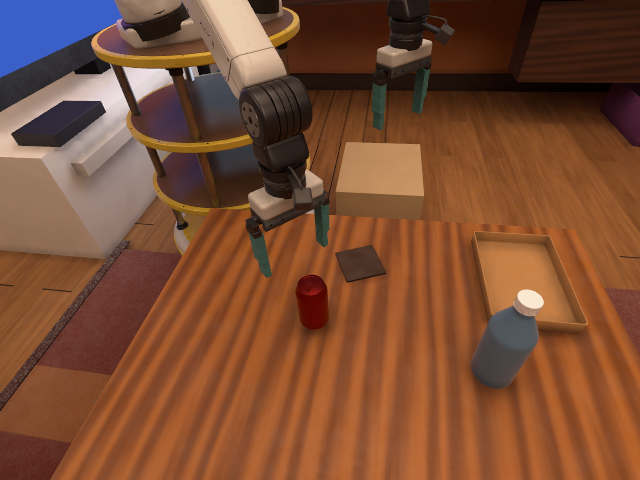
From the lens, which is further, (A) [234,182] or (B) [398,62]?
(A) [234,182]

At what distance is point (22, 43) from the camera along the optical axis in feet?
4.706

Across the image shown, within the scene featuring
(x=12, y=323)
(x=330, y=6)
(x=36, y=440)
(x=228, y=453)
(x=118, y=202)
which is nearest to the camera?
(x=228, y=453)

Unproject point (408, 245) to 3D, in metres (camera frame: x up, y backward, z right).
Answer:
(-0.014, -0.947, 0.229)

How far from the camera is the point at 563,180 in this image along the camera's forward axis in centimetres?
191.4

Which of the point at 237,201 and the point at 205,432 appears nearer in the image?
the point at 205,432

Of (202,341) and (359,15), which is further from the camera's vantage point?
(359,15)

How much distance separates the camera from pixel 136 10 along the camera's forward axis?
33.18 inches

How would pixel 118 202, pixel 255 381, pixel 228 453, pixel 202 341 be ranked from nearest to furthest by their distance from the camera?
pixel 228 453, pixel 255 381, pixel 202 341, pixel 118 202

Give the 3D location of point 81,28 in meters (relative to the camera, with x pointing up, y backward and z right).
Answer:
(0.984, -1.704, -1.110)

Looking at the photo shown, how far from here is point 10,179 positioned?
1403 millimetres

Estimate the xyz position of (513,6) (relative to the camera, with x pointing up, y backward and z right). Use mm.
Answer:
(1547, -2425, 1282)

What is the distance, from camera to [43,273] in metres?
1.617

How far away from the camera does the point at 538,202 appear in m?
1.795

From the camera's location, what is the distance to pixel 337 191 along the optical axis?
1.525m

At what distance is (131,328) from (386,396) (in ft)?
3.508

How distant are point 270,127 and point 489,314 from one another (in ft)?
1.937

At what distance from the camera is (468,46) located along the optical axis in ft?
8.612

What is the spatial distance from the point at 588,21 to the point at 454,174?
1.008 meters

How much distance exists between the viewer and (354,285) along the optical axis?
2.822 feet

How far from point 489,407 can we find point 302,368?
34.3 cm

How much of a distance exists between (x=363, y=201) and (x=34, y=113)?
149.0 centimetres

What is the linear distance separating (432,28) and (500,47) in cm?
242.1
